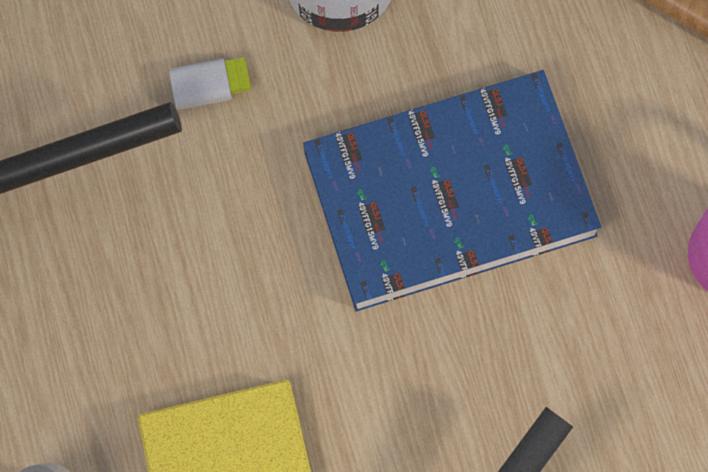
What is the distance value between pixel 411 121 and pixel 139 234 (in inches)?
8.17

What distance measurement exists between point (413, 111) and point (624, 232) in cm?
17.1

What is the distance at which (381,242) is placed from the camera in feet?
3.983

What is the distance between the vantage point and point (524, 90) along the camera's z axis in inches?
48.88

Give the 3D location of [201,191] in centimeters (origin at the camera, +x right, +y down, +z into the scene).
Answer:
(-10.8, -3.2, 125.2)

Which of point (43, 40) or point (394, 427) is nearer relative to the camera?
point (394, 427)

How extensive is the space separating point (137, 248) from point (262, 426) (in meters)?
0.162

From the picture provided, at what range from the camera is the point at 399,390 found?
121.1cm

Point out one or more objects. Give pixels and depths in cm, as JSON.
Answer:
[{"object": "book", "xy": [450, 189], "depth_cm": 122.3}]

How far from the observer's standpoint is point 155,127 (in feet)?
3.902

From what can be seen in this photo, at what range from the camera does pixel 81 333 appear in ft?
4.021

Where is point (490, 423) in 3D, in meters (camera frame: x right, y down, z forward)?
(0.093, 0.128, 1.204)

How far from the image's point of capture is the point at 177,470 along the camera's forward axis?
1.171 m

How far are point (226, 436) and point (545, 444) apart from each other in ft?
0.698

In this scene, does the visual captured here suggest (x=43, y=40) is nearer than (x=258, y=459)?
No

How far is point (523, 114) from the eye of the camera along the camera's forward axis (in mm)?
1237

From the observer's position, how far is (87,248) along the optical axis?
124.2 centimetres
